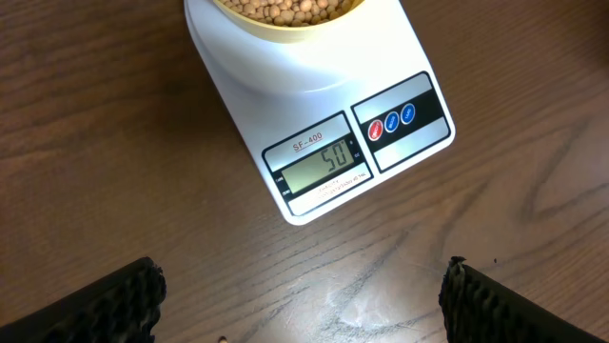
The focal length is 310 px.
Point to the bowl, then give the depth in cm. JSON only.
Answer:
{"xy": [286, 37], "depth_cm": 18.3}

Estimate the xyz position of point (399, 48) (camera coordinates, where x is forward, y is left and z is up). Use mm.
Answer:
(232, -69, 93)

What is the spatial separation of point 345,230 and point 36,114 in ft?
0.790

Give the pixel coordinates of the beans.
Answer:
(286, 9)

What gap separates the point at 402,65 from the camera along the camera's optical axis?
232mm

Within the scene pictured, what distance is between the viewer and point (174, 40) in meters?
0.232

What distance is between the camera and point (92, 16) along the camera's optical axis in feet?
0.736

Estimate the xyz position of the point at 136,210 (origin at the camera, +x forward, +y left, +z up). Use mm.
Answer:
(224, 125, -28)

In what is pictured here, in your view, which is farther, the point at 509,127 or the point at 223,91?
the point at 509,127

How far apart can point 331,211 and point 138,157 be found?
15.0 cm

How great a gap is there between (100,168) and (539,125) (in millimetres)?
361

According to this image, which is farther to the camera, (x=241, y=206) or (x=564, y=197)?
(x=564, y=197)

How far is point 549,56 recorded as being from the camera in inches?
10.83

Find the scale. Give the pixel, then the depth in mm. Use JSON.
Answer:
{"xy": [314, 87], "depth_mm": 208}

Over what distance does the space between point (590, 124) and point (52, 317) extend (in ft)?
1.261

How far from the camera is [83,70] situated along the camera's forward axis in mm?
222

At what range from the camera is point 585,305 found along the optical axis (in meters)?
0.273

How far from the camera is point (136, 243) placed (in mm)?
224

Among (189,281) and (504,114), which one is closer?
(189,281)

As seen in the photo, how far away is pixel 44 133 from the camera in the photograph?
0.714ft
